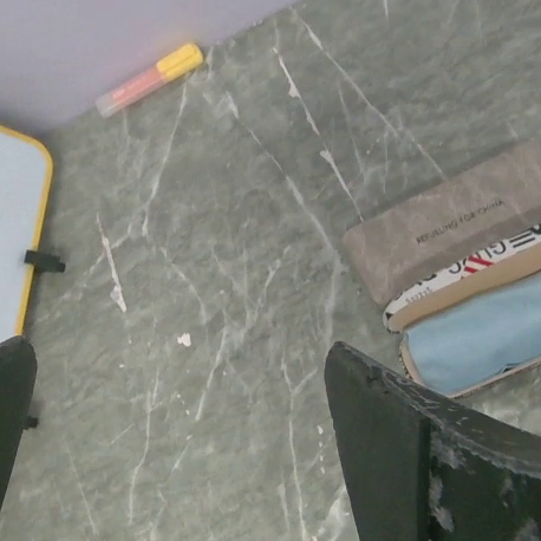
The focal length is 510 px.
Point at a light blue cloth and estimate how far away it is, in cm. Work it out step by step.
Location: (525, 319)
Edge pixels: (500, 289), (530, 359)
Size in pixels = sqrt((530 - 500)**2 + (359 - 289)**2) = 76 px
Actual size ~ 5.3 cm
Distance from the camera = focal length * actual size / size in pixels = 510 * 5.3 / 76 = 35.6 cm
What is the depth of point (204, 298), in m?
0.457
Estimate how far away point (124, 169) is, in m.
0.511
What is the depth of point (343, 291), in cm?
42.5
